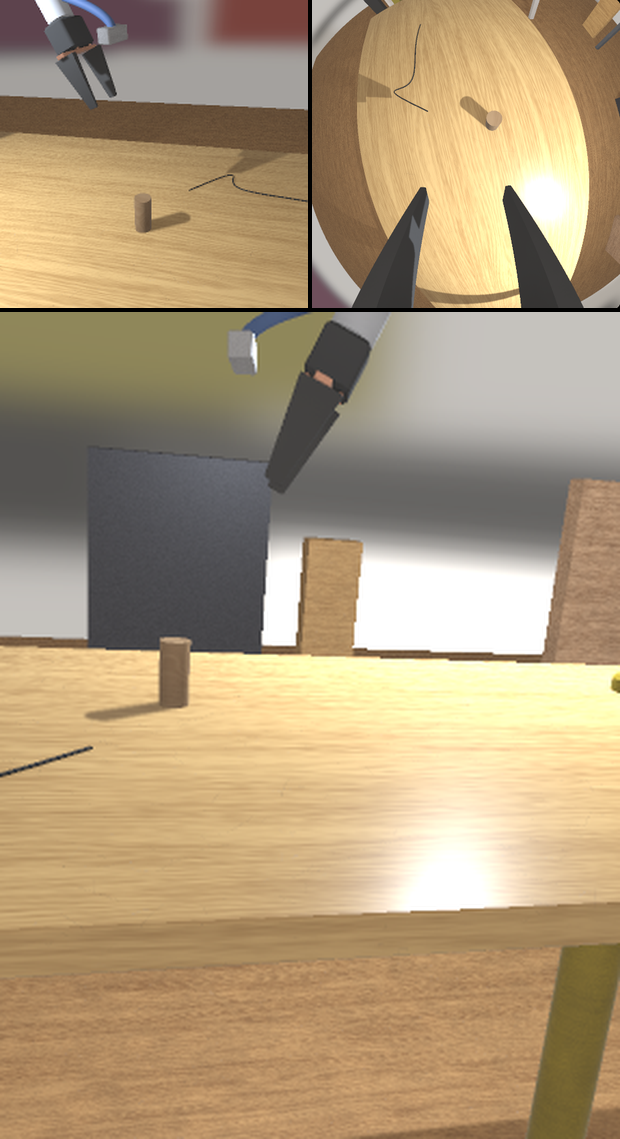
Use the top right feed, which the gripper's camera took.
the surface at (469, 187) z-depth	34.1 centimetres
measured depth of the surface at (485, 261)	34.5 centimetres
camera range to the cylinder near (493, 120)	25.8 centimetres
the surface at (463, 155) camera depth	33.9 centimetres
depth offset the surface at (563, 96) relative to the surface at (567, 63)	-68.0 centimetres
